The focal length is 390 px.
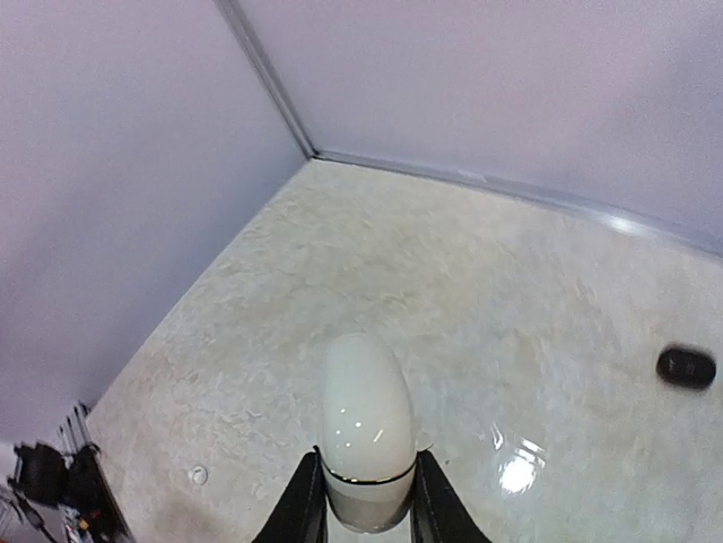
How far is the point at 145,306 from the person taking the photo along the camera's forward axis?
65.6 cm

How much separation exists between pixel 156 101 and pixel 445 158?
1.660 feet

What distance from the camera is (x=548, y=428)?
31.7cm

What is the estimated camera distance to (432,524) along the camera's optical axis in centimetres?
6.2

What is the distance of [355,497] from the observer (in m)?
0.072

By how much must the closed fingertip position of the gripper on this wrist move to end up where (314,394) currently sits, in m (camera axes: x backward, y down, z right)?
(-0.344, 0.094, -0.059)

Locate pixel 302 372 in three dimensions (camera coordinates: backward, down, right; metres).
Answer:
(-0.463, 0.127, -0.076)

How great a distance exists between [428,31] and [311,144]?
43.9cm

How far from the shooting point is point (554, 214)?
0.470 metres

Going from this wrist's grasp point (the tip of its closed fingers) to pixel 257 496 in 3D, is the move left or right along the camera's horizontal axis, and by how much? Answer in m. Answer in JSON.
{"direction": "left", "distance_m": 0.122}

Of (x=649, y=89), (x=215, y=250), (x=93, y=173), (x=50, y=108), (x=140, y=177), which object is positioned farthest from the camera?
(x=215, y=250)

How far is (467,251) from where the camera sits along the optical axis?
487 millimetres

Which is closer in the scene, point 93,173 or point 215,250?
point 93,173

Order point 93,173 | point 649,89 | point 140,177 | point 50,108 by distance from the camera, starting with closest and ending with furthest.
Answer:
point 649,89 → point 50,108 → point 93,173 → point 140,177

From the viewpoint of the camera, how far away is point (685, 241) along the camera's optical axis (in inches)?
14.32

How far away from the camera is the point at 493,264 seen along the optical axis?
0.459 metres

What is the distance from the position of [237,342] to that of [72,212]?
1.179 ft

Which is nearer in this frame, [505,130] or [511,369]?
[511,369]

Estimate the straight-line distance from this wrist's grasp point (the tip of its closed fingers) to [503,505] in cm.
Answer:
28.2

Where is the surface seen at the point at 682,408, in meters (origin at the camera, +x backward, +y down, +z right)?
(-0.265, 0.134, 0.308)

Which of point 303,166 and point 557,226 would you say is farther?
point 303,166

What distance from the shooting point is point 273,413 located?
0.439 meters

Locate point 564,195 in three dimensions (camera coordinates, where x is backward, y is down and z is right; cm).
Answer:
(-48.4, -10.5, 28.2)

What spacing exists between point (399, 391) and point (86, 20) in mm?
698

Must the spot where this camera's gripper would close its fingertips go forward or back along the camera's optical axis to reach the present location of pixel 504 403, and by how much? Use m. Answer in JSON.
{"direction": "forward", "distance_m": 0.258}

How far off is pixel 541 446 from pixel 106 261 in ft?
2.290

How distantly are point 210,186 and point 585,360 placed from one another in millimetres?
679
